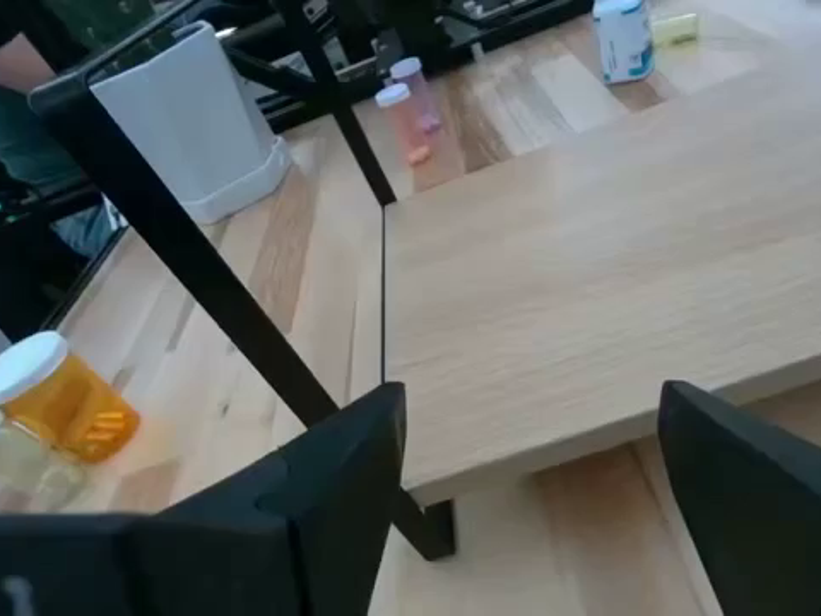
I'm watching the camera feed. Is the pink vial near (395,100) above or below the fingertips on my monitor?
The pink vial near (395,100) appears above the fingertips in the picture.

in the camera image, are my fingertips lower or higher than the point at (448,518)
The fingertips are higher in the camera image.

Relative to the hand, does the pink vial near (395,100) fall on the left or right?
Left, as far as I can tell.

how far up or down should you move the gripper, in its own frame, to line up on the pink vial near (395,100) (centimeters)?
You'd move 5.6 cm up.

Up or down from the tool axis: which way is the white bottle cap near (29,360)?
Move down.

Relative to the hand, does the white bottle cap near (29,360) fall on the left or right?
Left, as far as I can tell.

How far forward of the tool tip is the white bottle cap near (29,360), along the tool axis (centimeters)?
15.9 cm ahead.

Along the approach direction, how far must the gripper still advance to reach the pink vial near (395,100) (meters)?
It's 0.377 m.

